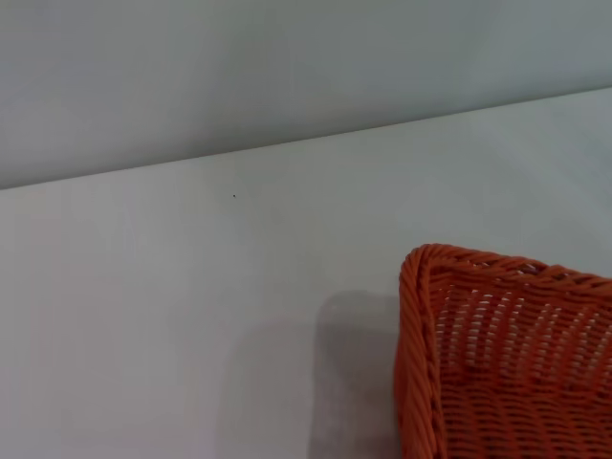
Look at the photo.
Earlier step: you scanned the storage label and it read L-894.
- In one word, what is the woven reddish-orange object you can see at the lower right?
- Basket
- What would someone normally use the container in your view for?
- It is normally used for holding or carrying small items.
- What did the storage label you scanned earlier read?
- L-894
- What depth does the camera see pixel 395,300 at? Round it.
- Around 42 centimetres
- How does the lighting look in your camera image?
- Rather dim, with soft shadows
